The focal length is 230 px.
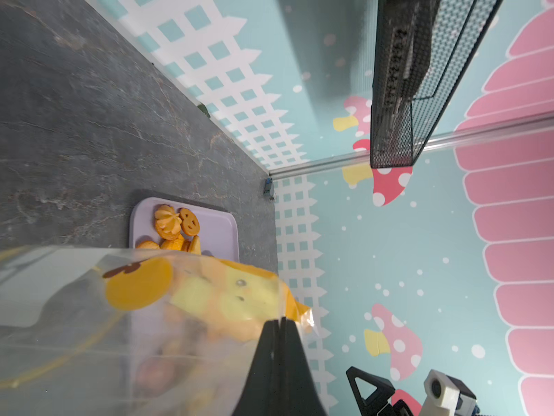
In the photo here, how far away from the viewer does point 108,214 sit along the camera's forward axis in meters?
0.272

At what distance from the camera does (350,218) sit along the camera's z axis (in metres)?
0.823

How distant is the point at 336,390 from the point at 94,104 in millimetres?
890

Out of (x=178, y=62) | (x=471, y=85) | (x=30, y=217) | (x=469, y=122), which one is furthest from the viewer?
(x=469, y=122)

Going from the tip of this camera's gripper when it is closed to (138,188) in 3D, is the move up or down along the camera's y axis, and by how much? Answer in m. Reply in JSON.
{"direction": "up", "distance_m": 0.073}

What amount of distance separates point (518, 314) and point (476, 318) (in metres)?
0.097

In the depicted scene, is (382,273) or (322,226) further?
(322,226)

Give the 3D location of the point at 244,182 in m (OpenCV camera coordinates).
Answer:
(-0.090, -0.067, 0.652)

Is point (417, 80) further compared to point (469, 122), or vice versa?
point (469, 122)

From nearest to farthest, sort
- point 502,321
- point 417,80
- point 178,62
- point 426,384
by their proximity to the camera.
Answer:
point 417,80, point 426,384, point 178,62, point 502,321

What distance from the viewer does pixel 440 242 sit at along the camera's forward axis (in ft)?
2.358

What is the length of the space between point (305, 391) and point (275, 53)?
48.0 cm

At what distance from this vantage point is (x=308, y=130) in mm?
682

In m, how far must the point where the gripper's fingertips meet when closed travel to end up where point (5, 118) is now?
0.279

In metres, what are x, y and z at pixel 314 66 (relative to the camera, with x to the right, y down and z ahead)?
(0.075, -0.266, 0.459)

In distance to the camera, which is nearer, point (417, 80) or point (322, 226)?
point (417, 80)

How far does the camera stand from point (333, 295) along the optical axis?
0.792 meters

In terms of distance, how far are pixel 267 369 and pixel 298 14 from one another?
0.441m

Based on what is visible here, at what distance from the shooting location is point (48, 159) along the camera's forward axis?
0.223 metres

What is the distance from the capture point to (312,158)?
0.859 meters

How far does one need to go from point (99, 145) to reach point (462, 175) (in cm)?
92.0

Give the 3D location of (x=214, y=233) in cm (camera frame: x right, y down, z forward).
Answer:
(-12.6, 4.7, 47.1)

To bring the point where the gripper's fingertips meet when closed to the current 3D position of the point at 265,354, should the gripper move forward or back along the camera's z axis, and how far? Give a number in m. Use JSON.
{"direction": "back", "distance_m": 0.022}

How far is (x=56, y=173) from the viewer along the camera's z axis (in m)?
0.227

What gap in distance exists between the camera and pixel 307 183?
90.1cm

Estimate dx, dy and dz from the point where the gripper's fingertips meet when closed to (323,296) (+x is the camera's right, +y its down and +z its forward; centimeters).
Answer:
(15.8, 23.5, 70.5)

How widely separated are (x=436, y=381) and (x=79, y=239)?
0.480 meters
